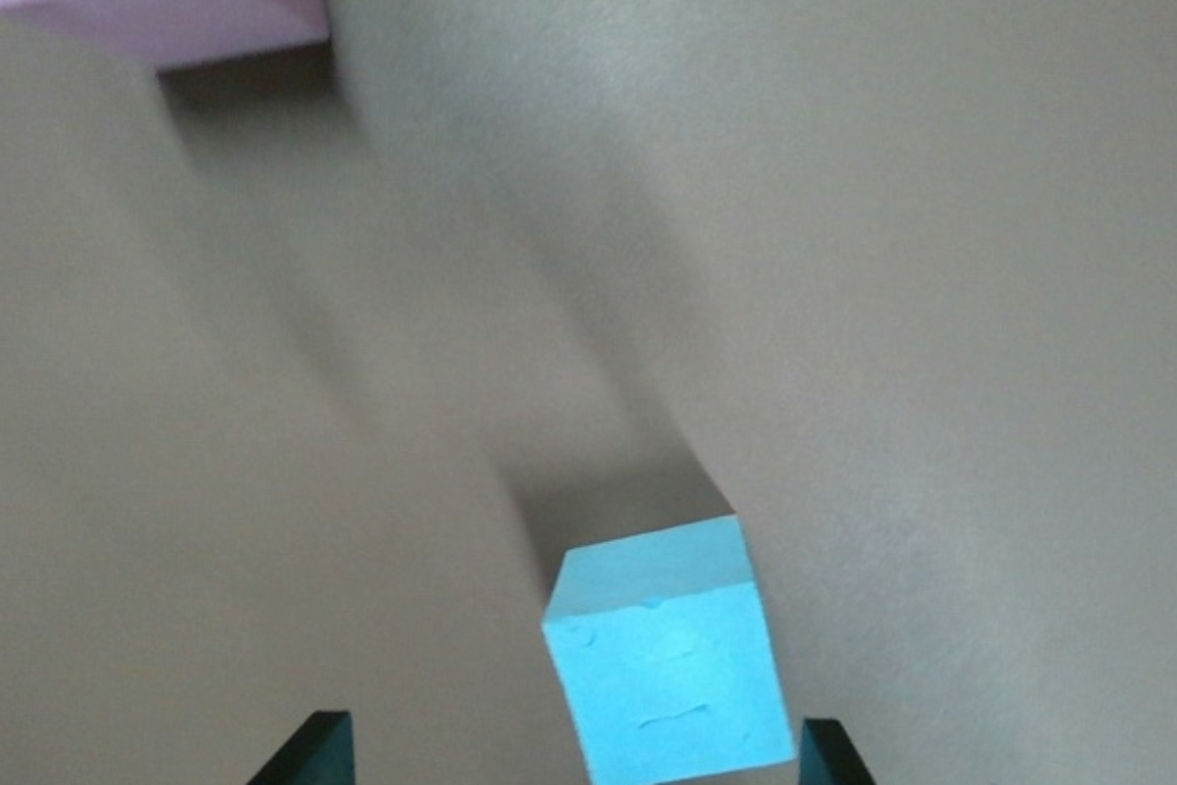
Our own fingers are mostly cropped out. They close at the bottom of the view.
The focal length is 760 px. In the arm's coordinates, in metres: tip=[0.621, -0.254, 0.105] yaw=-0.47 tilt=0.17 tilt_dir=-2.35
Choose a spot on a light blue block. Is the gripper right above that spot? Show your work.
Light blue block: at (660, 658)
Going straight down, the gripper lands at: (598, 643)
Error right in the image ≈ 0.018 m
Error up in the image ≈ -0.004 m
Image right, in the arm's axes = (cos(yaw), sin(yaw)) = (cos(-0.47), sin(-0.47)) = (0.892, -0.453)
Image up, in the arm's axes = (-sin(yaw), cos(yaw)) = (0.453, 0.892)
Move = error right × image right + error up × image up = 0.018 × (0.892, -0.453) + (-0.004) × (0.453, 0.892) = (0.014, -0.012) m
New position = tip + move = (0.621, -0.254) + (0.014, -0.012) = (0.635, -0.266) m
Distance to move = √(0.014² + (-0.012)²) = 0.018 m
Lined up (within 0.02 m)? 0.018 < 0.02, so yes
